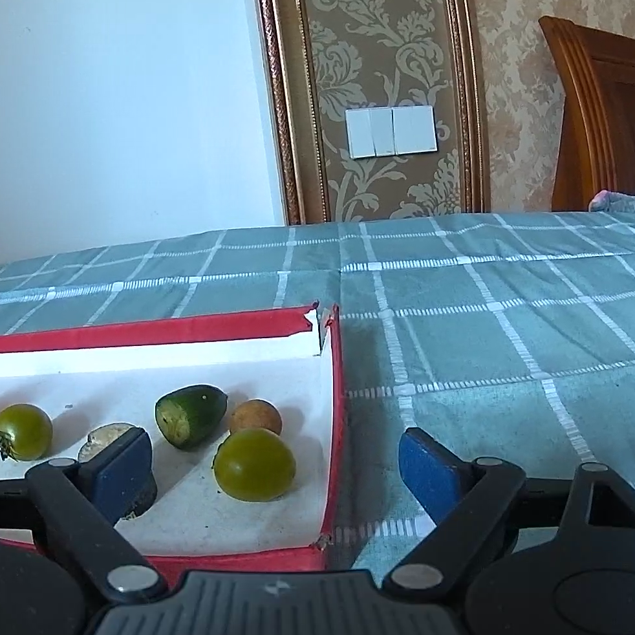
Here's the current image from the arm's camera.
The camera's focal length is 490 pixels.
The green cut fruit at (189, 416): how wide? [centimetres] Around 3.9 cm
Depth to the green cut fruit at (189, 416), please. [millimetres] Around 242 mm
